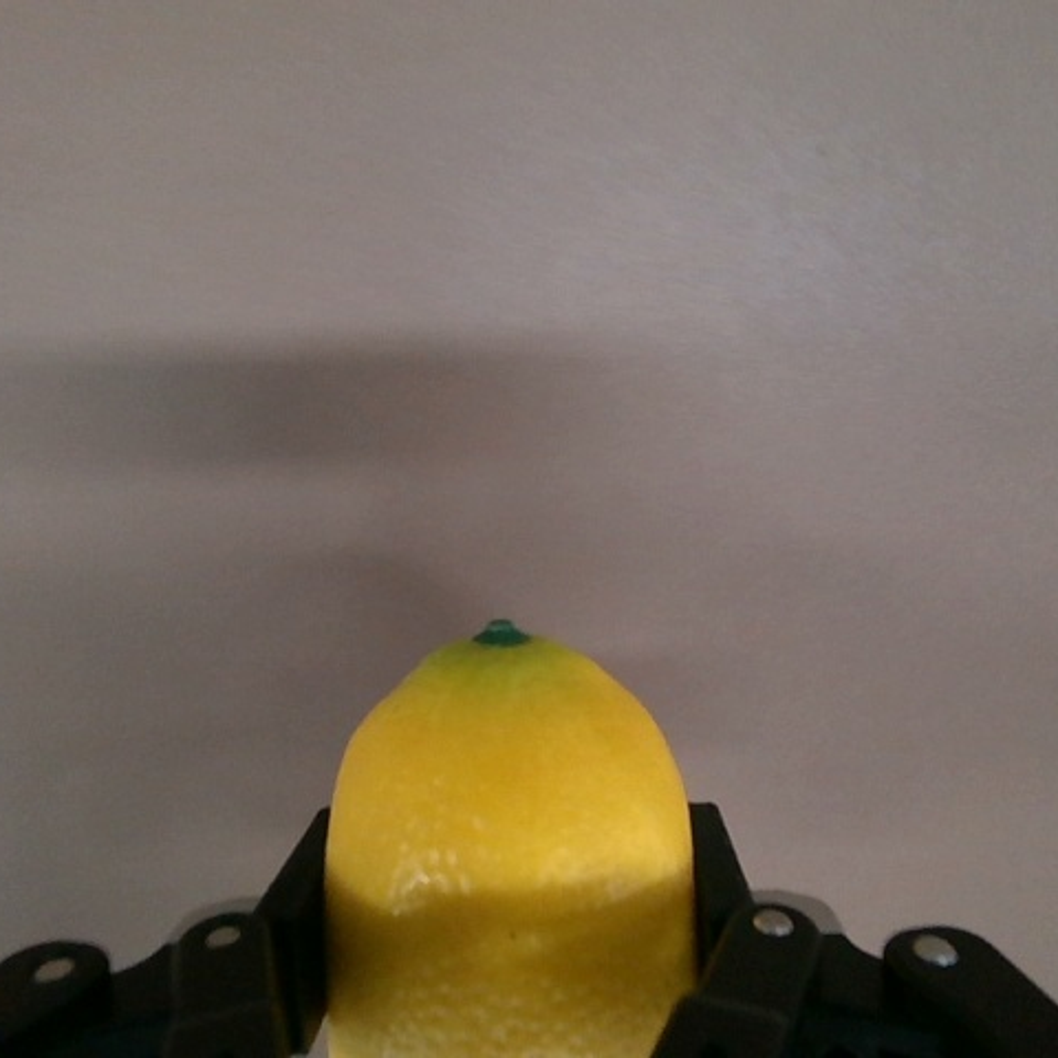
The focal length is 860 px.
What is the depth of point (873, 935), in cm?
24.6
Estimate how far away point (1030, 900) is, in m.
0.245
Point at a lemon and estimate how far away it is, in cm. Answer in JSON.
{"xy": [508, 871], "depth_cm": 11.3}
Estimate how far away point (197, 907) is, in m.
0.236
